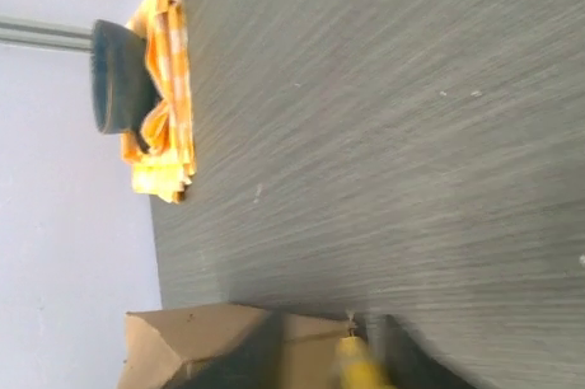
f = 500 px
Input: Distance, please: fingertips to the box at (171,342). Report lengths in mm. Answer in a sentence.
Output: The separation between the fingertips and the box measures 182mm.
